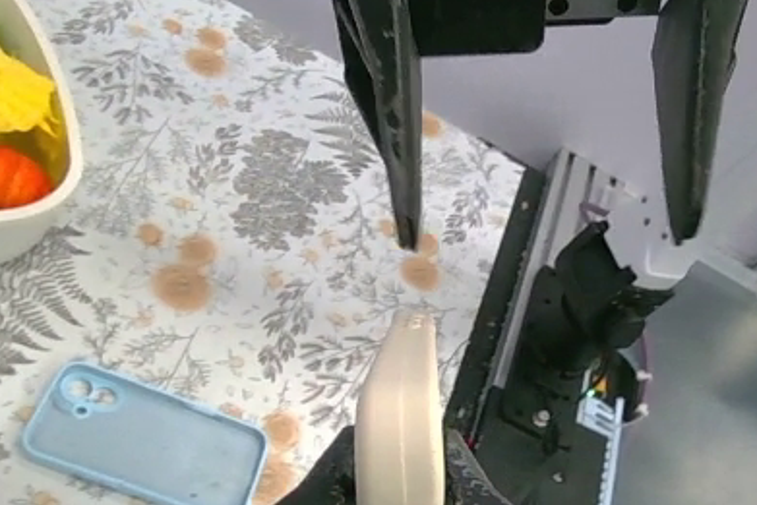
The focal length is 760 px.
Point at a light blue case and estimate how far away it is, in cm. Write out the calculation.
Pixel: (103, 428)
Endpoints: (40, 404), (257, 481)
Size in the image = √((257 - 40)² + (481 - 404)²) = 230 px
Real size ≈ 15.3 cm
Depth = focal length · real size / size in the image = 760 · 15.3 / 230 = 50.6 cm
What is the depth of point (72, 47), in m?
0.687
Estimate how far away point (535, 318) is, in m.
0.695
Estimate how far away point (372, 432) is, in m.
0.104
